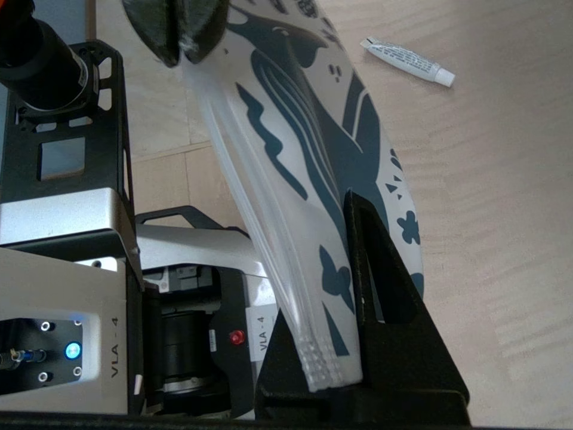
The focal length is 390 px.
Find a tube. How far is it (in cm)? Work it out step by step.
Position in the image: (400, 57)
Opposite edges: (362, 40), (452, 81)
Size in the image = √((452 - 362)² + (81 - 40)²) = 99 px
Physical size ≈ 7.8 cm
Distance from the camera = focal length · physical size / size in the image = 390 · 7.8 / 99 = 30.7 cm
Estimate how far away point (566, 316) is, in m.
0.23
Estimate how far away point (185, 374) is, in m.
0.70
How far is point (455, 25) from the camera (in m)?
0.31
